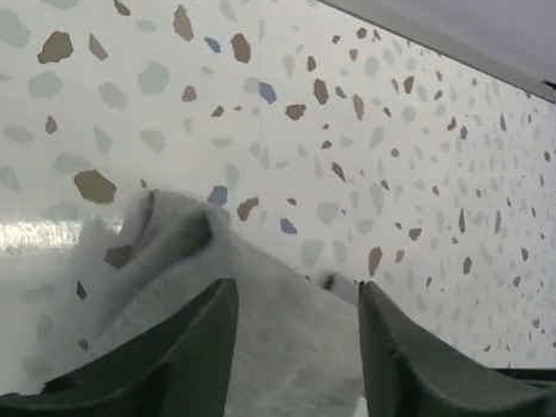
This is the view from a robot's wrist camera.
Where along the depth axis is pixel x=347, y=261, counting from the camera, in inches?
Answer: About 13.9 in
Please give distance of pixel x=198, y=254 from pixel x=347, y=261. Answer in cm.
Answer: About 13.0 cm
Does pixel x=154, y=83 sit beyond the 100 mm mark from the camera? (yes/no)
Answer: Yes
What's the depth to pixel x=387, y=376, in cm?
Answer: About 9.1 cm
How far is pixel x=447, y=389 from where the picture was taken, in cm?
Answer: About 6.4 cm
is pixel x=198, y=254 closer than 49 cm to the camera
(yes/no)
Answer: Yes
